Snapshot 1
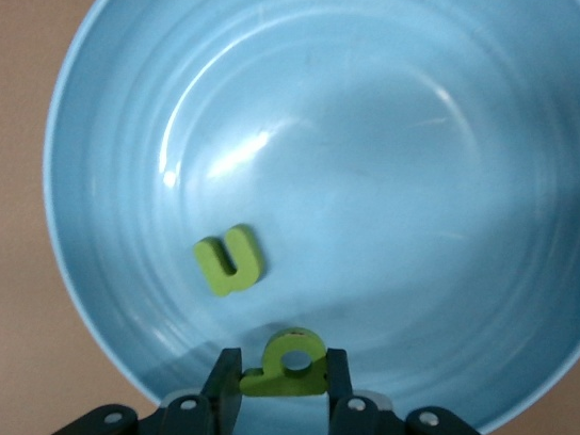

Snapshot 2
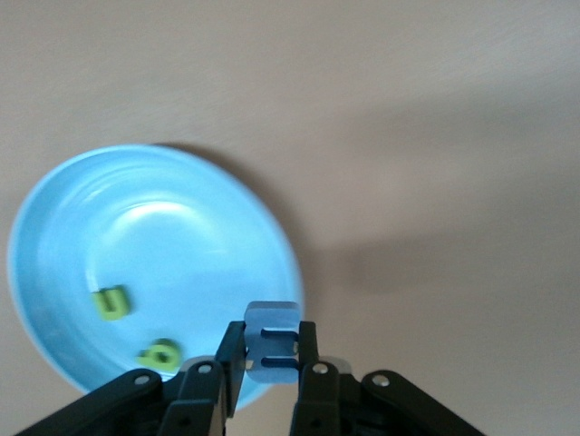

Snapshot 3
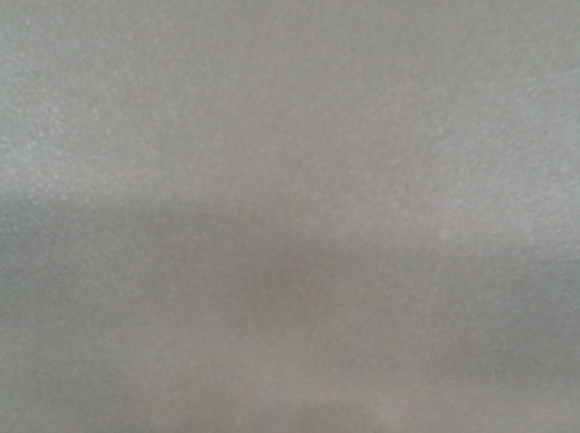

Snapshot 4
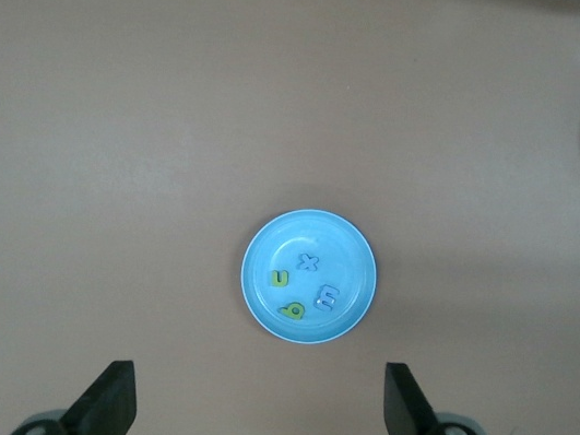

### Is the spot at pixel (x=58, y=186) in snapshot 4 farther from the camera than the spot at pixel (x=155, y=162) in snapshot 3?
yep

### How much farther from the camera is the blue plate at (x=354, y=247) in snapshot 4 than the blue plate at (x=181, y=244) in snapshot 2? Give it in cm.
39.8 centimetres

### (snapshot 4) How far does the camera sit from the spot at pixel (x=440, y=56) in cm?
65.3 centimetres

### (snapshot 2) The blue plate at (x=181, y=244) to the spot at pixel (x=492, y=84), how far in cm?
21.9 centimetres

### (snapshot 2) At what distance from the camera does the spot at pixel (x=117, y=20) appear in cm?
21.5 centimetres

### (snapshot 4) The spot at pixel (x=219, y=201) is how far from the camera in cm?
64.4 centimetres

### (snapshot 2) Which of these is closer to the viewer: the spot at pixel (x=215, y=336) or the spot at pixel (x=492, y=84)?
the spot at pixel (x=492, y=84)

